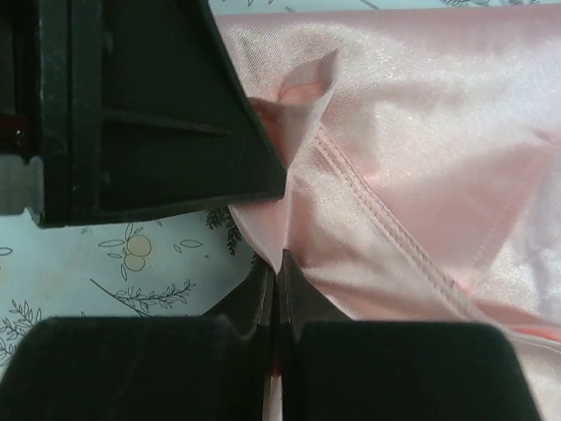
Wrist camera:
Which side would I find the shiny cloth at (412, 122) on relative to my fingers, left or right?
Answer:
right
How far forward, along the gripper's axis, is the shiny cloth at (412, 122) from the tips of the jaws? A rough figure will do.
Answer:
2 inches
